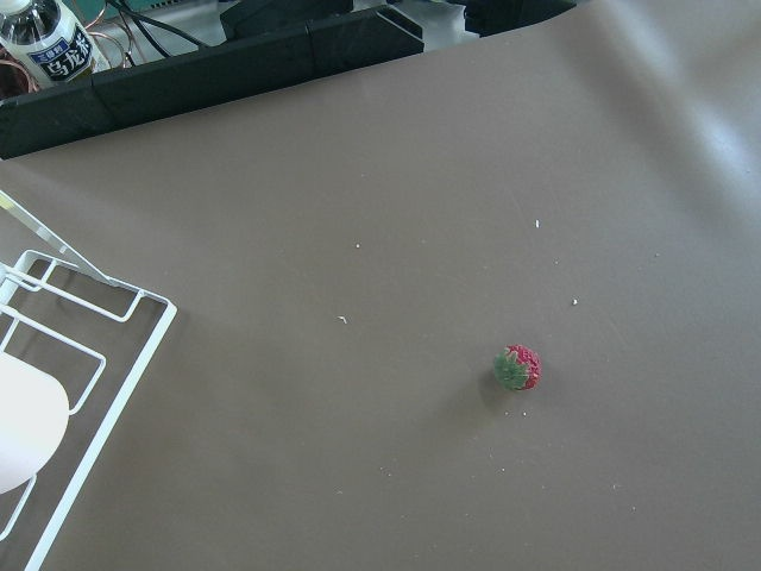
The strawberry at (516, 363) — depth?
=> 37.7cm.
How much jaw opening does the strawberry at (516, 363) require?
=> 3.1cm.
